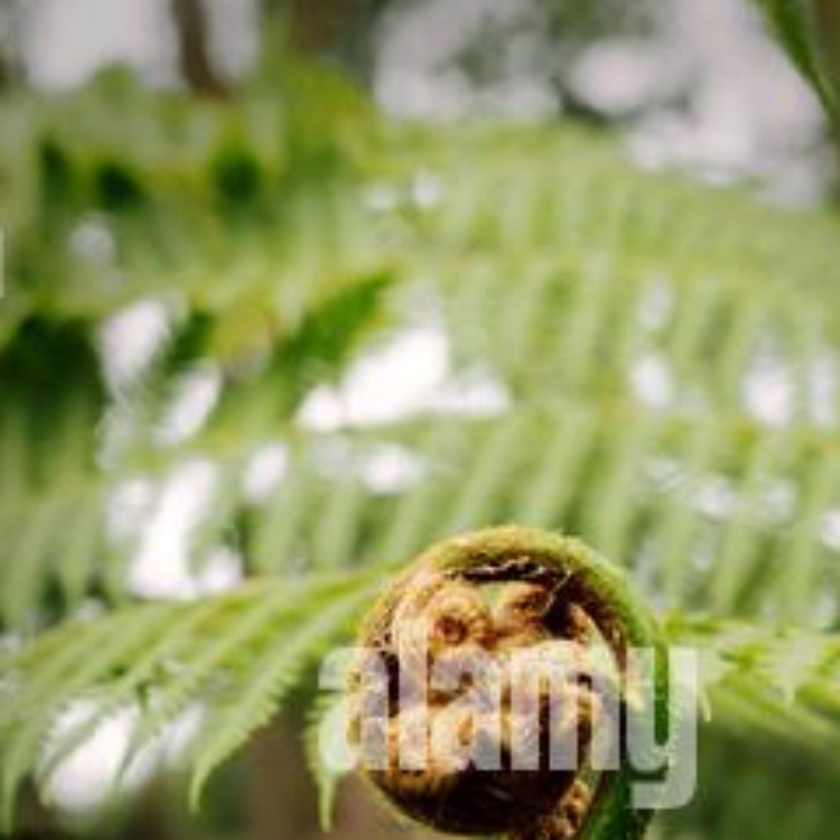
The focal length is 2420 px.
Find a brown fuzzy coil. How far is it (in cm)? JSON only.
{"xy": [477, 698], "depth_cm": 46.2}
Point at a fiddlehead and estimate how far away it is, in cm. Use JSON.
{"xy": [481, 796], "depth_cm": 46.0}
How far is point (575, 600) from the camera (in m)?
0.477
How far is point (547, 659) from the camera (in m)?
0.462
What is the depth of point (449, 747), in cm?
45.8
